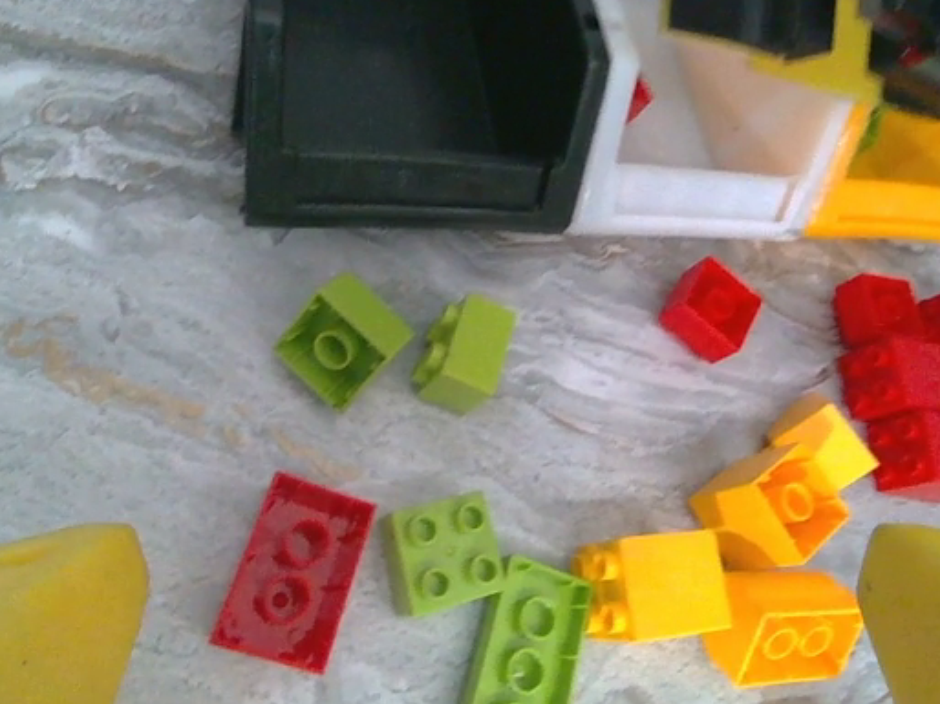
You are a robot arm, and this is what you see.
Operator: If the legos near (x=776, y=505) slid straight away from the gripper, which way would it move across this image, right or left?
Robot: Right
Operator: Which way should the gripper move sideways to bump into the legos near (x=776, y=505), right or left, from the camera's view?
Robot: Right
